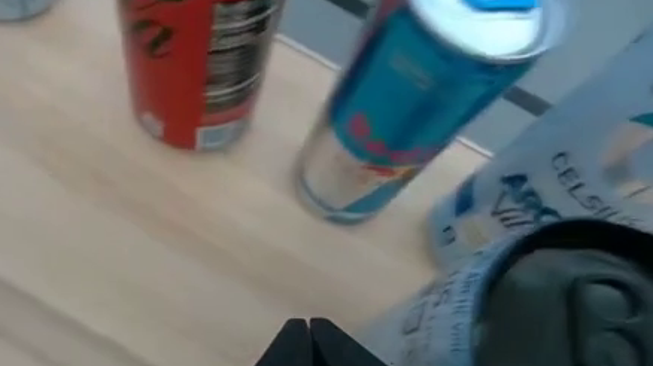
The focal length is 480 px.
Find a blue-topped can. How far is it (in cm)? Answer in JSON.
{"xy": [458, 36], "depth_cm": 13.3}
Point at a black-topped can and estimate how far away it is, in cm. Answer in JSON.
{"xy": [564, 339], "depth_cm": 10.3}
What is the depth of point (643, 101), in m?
0.135
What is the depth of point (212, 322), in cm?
23.2
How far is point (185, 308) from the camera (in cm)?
23.1
